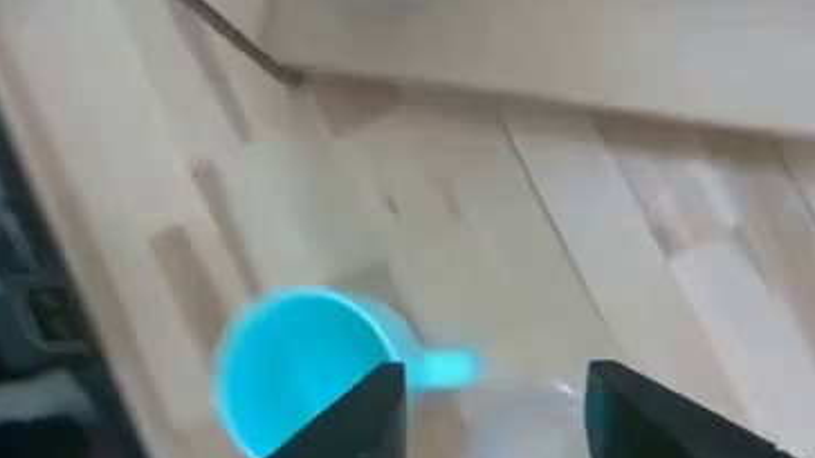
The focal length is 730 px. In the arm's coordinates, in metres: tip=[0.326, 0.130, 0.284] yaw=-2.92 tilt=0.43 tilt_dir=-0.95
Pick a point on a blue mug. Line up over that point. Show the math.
Blue mug: pixel (317, 335)
Going straight down, the gripper lands at: (541, 318)
Gap right in the picture ≈ -0.113 m
Gap up in the picture ≈ -0.008 m
Picture right, in the arm's axes = (cos(yaw), sin(yaw)) = (cos(-2.92), sin(-2.92)) = (-0.976, -0.220)
Picture up, in the arm's axes = (-sin(yaw), cos(yaw)) = (0.220, -0.976)
Move = gap right · picture right + gap up · picture up = -0.113 · (-0.976, -0.220) + (-0.008) · (0.220, -0.976) = (0.109, 0.033) m
New position = tip + move = (0.326, 0.130) + (0.109, 0.033) = (0.435, 0.163) m
Length of the move = √(0.109² + 0.033²) = 0.114 m
Already lined up (within 0.02 m)? 0.114 ≥ 0.02, so no
